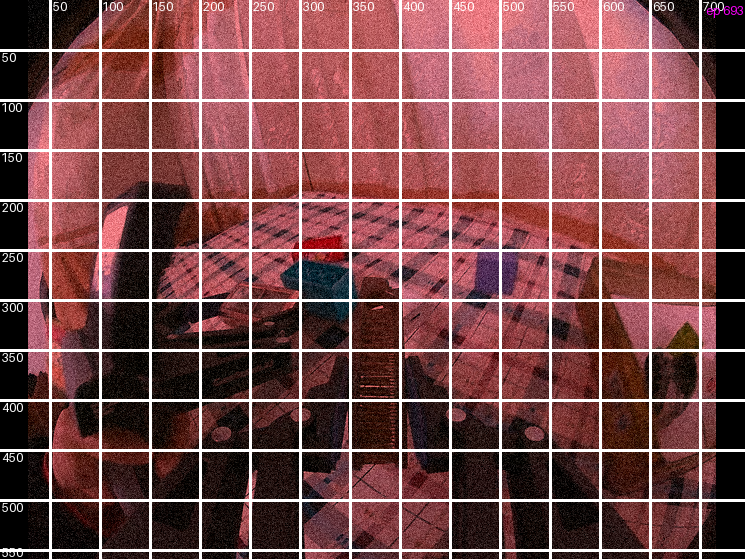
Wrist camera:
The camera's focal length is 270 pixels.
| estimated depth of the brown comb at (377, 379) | 109 mm |
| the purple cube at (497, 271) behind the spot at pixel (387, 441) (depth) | 131 mm |
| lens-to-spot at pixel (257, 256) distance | 369 mm |
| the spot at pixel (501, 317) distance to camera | 215 mm |
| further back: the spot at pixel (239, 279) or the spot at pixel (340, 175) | The spot at pixel (340, 175) |
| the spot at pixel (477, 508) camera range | 40 mm |
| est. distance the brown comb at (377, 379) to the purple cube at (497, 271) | 171 mm |
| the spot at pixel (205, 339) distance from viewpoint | 120 mm |
